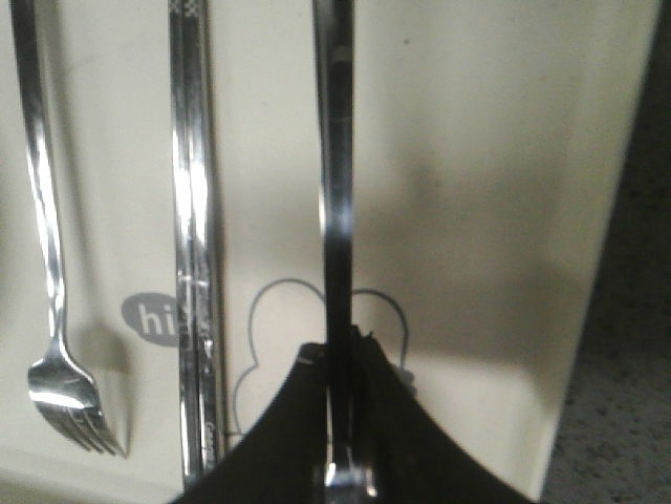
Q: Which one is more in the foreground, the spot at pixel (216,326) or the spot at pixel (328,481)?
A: spot at pixel (328,481)
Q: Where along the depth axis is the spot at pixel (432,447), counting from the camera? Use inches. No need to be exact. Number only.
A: 3
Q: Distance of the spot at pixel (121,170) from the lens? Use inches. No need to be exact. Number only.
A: 6
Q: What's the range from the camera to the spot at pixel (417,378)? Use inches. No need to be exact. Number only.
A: 6
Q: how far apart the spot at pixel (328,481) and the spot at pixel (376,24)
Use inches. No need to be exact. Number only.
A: 4
